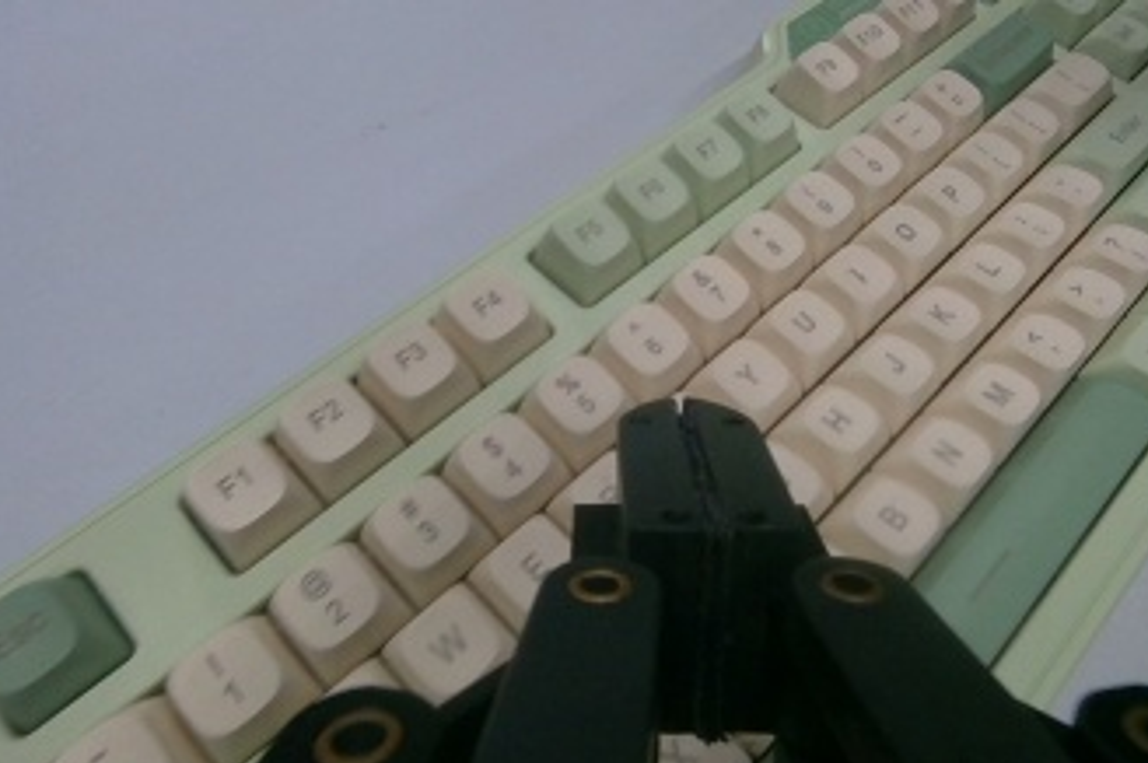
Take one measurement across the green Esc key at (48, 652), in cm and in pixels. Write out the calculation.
Actual span ≈ 1.9 cm
Edge pixels: (11, 596), (77, 695)
Span in pixels = √((77 − 11)² + (695 − 596)²) = 119 px
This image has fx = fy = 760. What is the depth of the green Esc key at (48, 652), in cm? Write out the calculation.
Depth = focal length × actual span ÷ span in pixels = 760 × 1.9 ÷ 119 = 12.1 cm
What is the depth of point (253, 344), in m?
0.195
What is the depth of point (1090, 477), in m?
0.144
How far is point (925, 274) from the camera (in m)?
0.172
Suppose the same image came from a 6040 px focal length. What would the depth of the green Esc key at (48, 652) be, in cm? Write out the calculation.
Depth = focal length × actual span ÷ span in pixels = 6040 × 1.9 ÷ 119 = 96.4 cm
